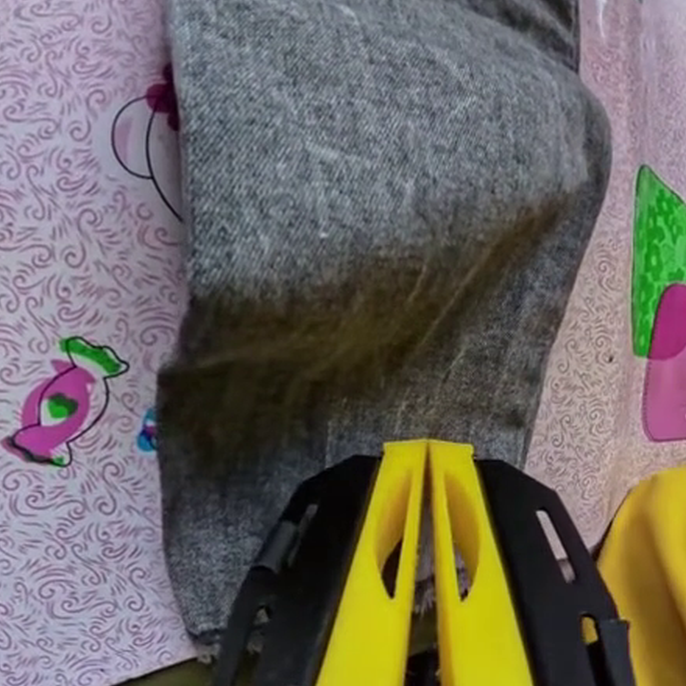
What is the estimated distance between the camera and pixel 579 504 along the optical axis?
19.8 centimetres

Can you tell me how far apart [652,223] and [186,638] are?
1.059ft

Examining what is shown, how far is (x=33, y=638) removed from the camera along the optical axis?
100 millimetres

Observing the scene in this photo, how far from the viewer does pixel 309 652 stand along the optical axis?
0.060 meters

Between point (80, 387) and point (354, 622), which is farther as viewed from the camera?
point (80, 387)

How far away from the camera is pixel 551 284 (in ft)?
0.530

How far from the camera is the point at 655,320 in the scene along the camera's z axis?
0.780ft

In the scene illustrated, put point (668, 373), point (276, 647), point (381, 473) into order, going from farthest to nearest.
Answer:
point (668, 373) > point (381, 473) > point (276, 647)

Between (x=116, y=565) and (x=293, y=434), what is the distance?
0.073m

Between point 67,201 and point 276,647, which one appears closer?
point 276,647

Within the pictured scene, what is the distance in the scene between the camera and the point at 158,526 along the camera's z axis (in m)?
0.126

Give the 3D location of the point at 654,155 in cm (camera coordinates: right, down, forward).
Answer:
(18.6, -13.2, 22.4)

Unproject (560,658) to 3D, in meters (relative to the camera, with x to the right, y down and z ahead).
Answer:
(0.035, 0.050, 0.052)

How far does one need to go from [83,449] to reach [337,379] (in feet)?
0.265

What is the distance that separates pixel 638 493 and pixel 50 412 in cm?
31.8

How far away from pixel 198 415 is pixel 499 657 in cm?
10.1

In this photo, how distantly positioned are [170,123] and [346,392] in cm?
10.2

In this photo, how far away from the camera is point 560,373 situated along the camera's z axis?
18.7 cm

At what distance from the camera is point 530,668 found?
5.2 centimetres

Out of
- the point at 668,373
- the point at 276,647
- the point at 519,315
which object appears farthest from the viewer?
the point at 668,373

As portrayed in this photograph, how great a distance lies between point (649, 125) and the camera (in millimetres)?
219

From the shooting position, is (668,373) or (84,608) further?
(668,373)

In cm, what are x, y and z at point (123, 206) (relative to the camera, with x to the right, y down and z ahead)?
(-6.4, -4.2, 12.0)
